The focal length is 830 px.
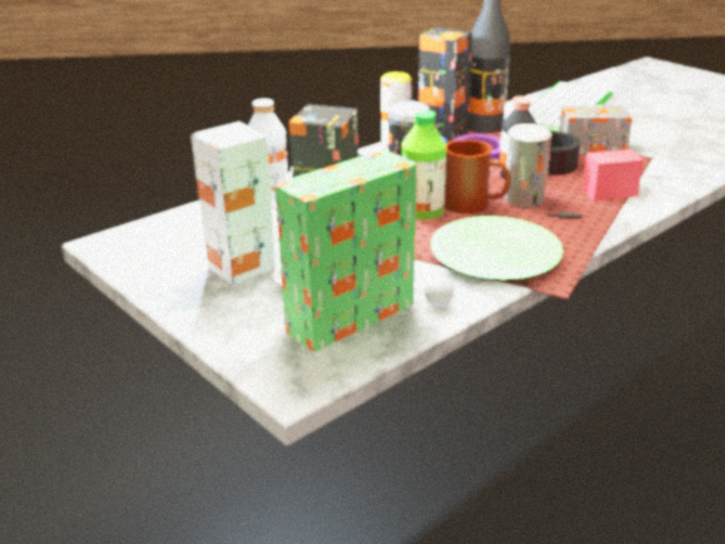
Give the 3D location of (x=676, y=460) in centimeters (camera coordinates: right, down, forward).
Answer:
(65.1, 38.9, 167.9)

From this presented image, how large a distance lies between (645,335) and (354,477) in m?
0.881

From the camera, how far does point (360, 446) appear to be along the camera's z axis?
174.5cm

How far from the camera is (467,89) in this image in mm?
1560

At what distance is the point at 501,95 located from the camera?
1584mm

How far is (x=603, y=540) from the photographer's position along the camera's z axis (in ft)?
4.936

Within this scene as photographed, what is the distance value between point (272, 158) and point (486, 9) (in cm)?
52.2

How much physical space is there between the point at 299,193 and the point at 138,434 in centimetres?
107.1

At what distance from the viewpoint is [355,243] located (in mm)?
961

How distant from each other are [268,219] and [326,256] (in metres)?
0.209

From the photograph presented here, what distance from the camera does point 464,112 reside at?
157.5 cm

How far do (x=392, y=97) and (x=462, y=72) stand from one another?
0.476 ft

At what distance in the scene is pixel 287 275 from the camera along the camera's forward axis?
0.973 metres

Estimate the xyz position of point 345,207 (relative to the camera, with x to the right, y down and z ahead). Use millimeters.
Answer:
(-19, -73, 928)

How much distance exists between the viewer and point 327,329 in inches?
38.79

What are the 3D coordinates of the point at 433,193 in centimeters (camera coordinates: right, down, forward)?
(10.9, -12.1, 126.8)

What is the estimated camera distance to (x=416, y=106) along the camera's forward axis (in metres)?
1.417
